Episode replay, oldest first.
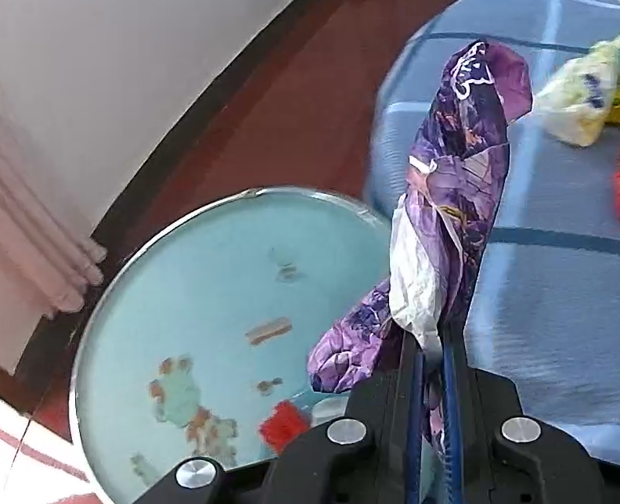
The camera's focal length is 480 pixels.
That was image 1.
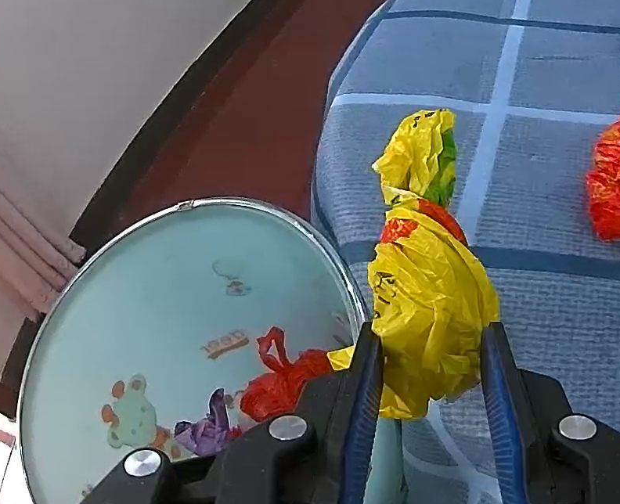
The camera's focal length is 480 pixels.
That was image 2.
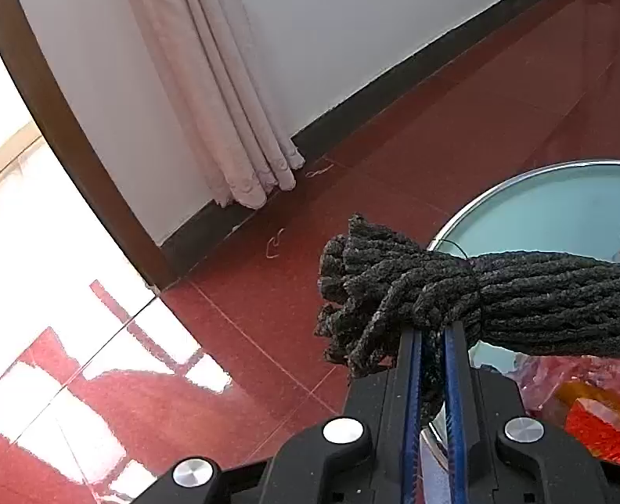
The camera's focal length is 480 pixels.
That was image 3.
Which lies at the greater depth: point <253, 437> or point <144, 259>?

point <144, 259>

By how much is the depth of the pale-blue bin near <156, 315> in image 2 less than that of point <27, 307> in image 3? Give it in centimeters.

103.1

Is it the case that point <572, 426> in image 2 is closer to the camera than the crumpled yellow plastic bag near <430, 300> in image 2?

Yes

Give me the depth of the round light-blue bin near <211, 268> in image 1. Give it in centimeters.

34.8

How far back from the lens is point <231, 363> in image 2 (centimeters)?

38.7

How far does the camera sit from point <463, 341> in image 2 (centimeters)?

11.6

